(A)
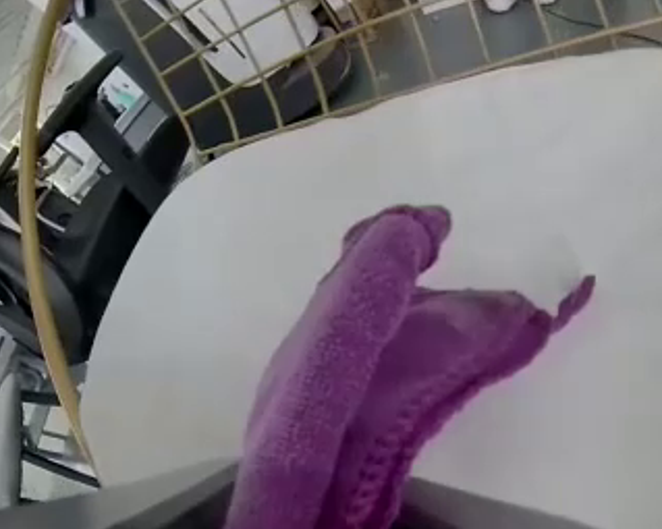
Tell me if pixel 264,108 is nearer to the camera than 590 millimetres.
no
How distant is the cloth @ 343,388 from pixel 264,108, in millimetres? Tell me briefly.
approx 1305 millimetres
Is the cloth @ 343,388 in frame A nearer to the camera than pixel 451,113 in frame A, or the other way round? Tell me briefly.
The cloth @ 343,388 in frame A, it seems.
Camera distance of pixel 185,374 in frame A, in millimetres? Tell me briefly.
Roughly 139 millimetres from the viewpoint.
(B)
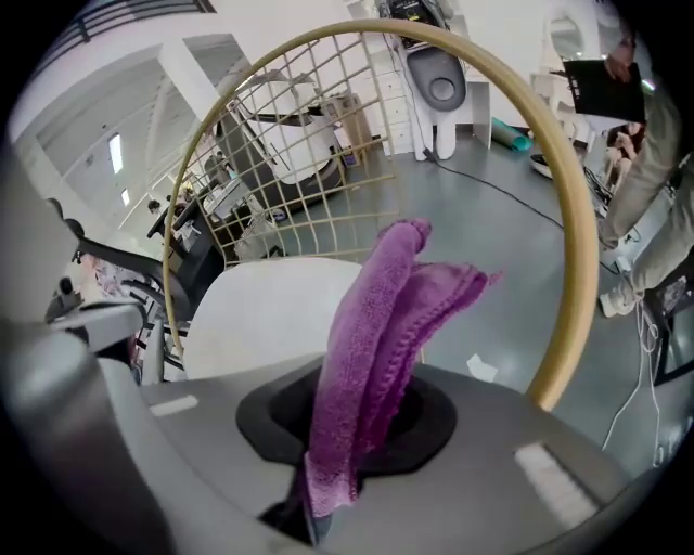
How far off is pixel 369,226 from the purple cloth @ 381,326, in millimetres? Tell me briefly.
Just about 924 millimetres.
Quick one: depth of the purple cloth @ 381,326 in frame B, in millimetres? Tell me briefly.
Looks like 63 millimetres.
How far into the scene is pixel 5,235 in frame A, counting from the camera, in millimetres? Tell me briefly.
Its depth is about 310 millimetres.
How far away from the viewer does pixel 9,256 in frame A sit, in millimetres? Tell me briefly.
It's roughly 315 millimetres from the lens.
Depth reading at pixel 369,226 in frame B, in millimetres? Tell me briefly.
It's 932 millimetres away.
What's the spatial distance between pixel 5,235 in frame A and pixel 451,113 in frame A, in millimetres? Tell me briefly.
Around 544 millimetres, point to point.
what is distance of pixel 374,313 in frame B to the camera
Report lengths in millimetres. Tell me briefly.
Depth: 64 millimetres.
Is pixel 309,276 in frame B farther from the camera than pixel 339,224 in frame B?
no
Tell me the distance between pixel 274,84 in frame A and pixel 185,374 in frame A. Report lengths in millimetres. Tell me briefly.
1212 millimetres
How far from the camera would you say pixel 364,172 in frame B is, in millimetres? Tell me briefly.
Looks like 1294 millimetres.
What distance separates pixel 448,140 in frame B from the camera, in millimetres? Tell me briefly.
937 millimetres, roughly.
